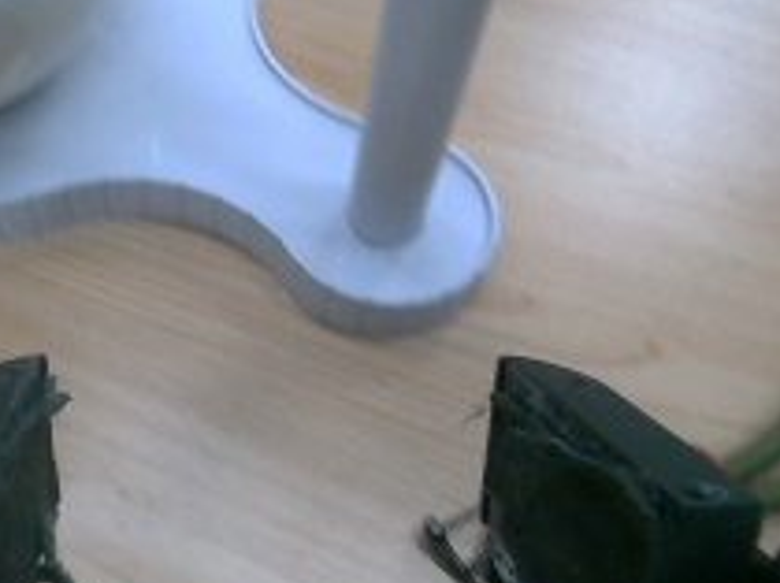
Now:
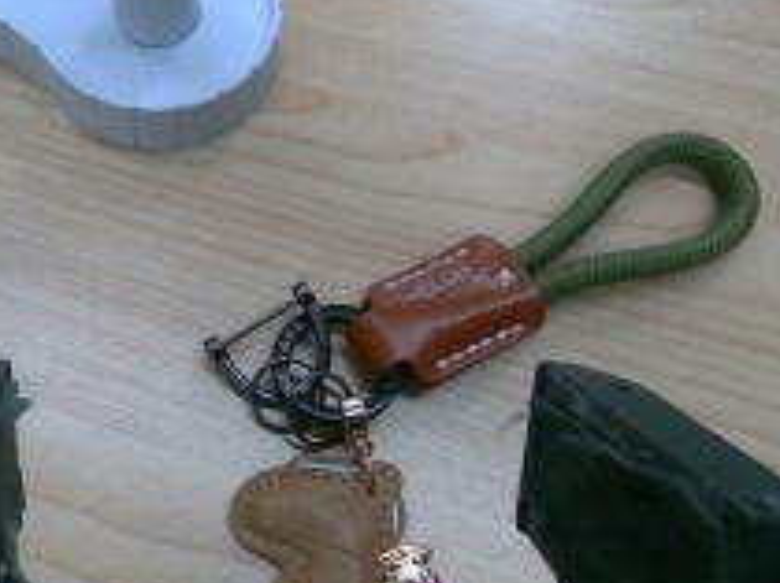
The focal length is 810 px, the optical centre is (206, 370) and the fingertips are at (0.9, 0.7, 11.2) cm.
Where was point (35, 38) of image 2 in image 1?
[277, 230]
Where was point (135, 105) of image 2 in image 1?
[364, 296]
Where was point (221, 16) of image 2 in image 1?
[444, 224]
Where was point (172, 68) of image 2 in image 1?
[399, 267]
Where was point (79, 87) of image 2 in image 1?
[314, 275]
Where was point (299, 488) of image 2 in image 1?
out of view
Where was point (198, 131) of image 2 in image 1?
[415, 323]
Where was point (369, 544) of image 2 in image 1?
out of view
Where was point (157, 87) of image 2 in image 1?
[384, 281]
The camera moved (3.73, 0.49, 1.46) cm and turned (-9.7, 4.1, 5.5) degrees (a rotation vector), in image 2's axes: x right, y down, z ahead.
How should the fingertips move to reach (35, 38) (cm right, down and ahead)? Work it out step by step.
In image 1: (277, 230)
Lens distortion: small
Corrected for the turn = (277, 230) rotated by (9.7, -4.1, -5.5) degrees = (200, 80)
Parallax in x = 200 - 35 = 165 px
Pixels from centre = 200 - 206 = -6 px
Depth = (focal length * move right - pixels from centre * move ahead) / parallax = (810 * 3.73 - (-6) * 1.46) / 165 = (3021.3 - (-8.76)) / 165 = 3030.06 / 165 = 18.4 cm
Right of the camera = (x - centre x) * depth / focal length = (35 - 206) * 18.4 / 810 = -3.9 cm
Down from the camera = (y - centre y) * depth / focal length = (38 - 370) * 18.4 / 810 = -7.5 cm
Offset = (right, down, depth) - fingertips = (-3.9, -7.5, 18.4) - (0.9, 0.7, 11.2) = (-4.8, -8.2, 7.2) cm
Would the fingertips close on that exact spot? no
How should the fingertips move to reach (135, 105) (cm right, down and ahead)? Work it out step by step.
In image 1: (364, 296)
Lens distortion: small
Corrected for the turn = (364, 296) rotated by (9.7, -4.1, -5.5) degrees = (294, 143)
Parallax in x = 294 - 135 = 159 px
Pixels from centre = 294 - 206 = 88 px
Depth = (focal length * move right - pixels from centre * move ahead) / parallax = (810 * 3.73 - 88 * 1.46) / 159 = (3021.3 - 128.48) / 159 = 2892.82 / 159 = 18.2 cm
Right of the camera = (x - centre x) * depth / focal length = (135 - 206) * 18.2 / 810 = -1.6 cm
Down from the camera = (y - centre y) * depth / focal length = (105 - 370) * 18.2 / 810 = -6.0 cm
Offset = (right, down, depth) - fingertips = (-1.6, -6.0, 18.2) - (0.9, 0.7, 11.2) = (-2.5, -6.7, 7.0) cm
Would the fingertips close on that exact spot? no
